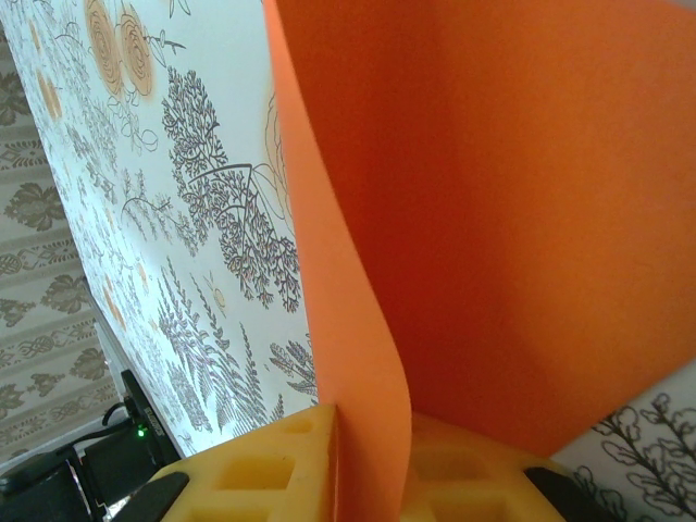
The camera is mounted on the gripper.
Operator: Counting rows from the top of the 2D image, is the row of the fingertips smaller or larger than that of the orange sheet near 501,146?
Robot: larger
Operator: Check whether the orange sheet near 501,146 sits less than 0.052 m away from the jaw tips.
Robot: no
